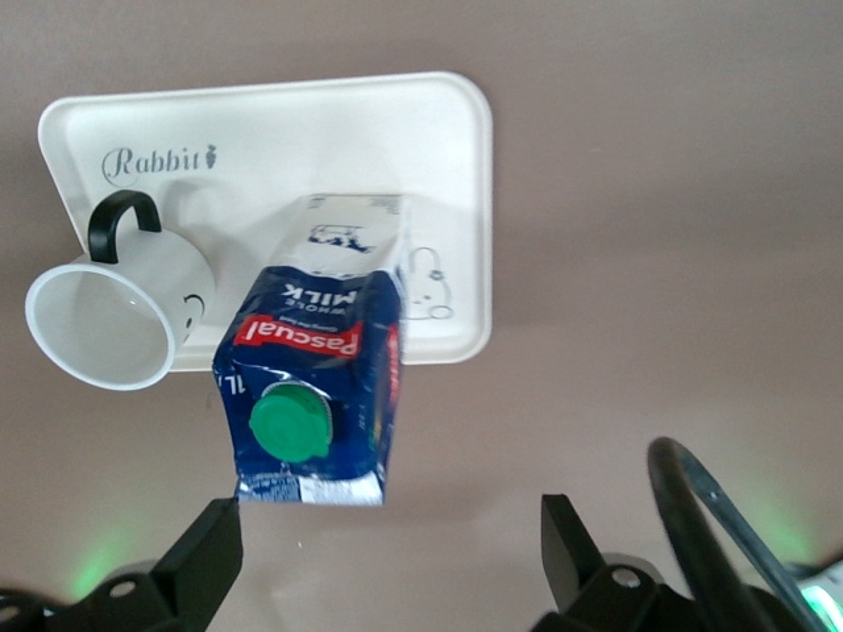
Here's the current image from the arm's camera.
- lateral offset of the milk at pixel <319, 382> from the gripper fingers?
1) right: 0.030 m 2) left: 0.030 m
- 2
- What's the left-right, up-down, front-back correction to get the jaws on the cup at pixel <121, 315>?
1) right: 0.218 m, down: 0.036 m and forward: 0.231 m 2) left: 0.218 m, down: 0.036 m and forward: 0.231 m 3) left: 0.218 m, up: 0.036 m and forward: 0.231 m 4) right: 0.218 m, up: 0.036 m and forward: 0.231 m
- 3
- Is the cream tray at pixel <264, 125> leftward or rightward of the gripper?
1) right 2) left
- 2
- What is the projected distance from the fingertips to the cream tray at pixel <264, 125> along the approach direction?
1) 0.349 m 2) 0.202 m
- 2
